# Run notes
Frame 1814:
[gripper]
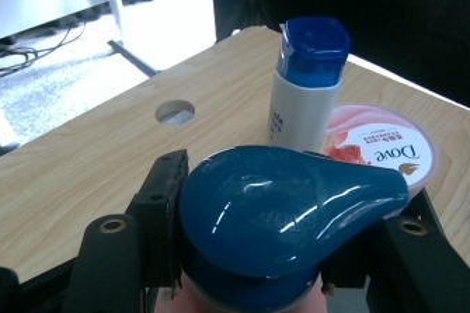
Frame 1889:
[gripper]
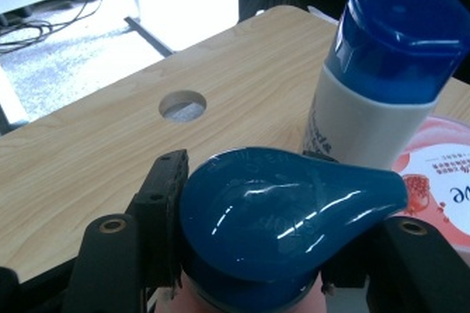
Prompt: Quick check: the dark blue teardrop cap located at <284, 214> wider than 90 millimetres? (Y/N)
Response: N

